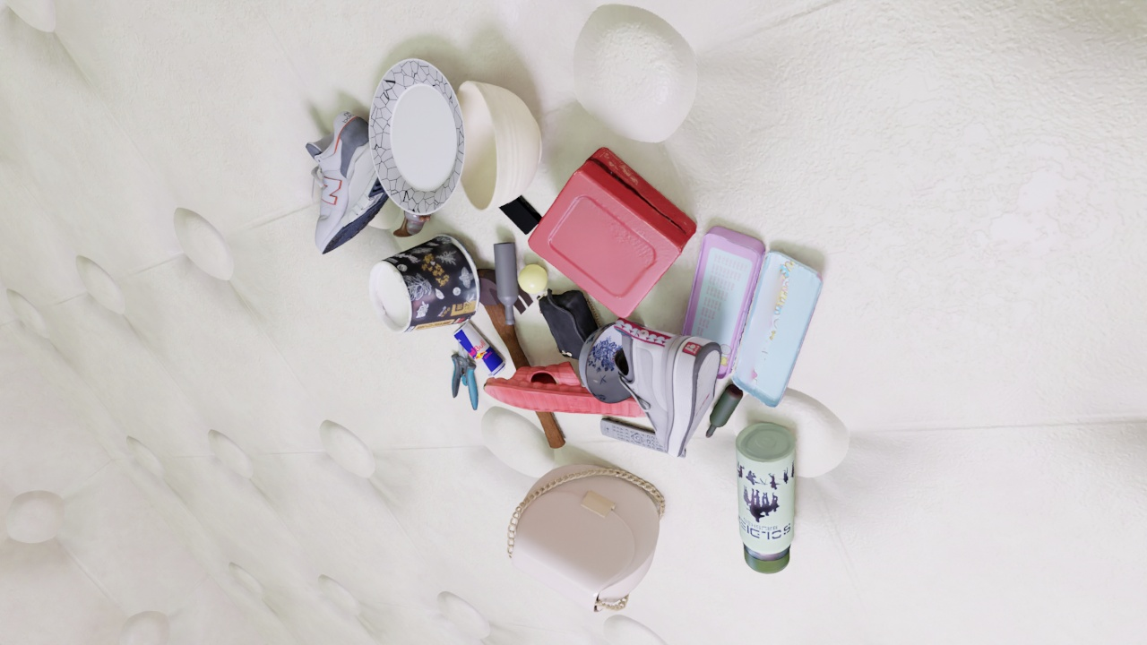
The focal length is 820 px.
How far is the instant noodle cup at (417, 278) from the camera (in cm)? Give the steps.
Edge pixels: (368, 285), (479, 285)
True size across the view ≈ 15.8 cm
Size in pixels = 479 − 368 = 111 px
Distance = focal length × true size / size in pixels = 820 × 15.8 / 111 = 116.7 cm
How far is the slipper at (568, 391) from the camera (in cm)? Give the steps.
Edge pixels: (484, 391), (634, 400)
True size across the view ≈ 21.5 cm
Size in pixels = √((634 − 484)² + (400 − 391)²) = 150 px
Distance = focal length × true size / size in pixels = 820 × 21.5 / 150 = 117.5 cm
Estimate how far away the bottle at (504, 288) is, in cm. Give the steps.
Edge pixels: (503, 242), (510, 325)
True size across the view ≈ 11.4 cm
Size in pixels = √((510 − 503)² + (325 − 242)²) = 83 px
Distance = focal length × true size / size in pixels = 820 × 11.4 / 83 = 112.6 cm
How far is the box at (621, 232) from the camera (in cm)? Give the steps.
Edge pixels: (560, 190), (663, 275)
True size across the view ≈ 15.7 cm
Size in pixels = √((663 − 560)² + (275 − 190)²) = 134 px
Distance = focal length × true size / size in pixels = 820 × 15.7 / 134 = 96.1 cm
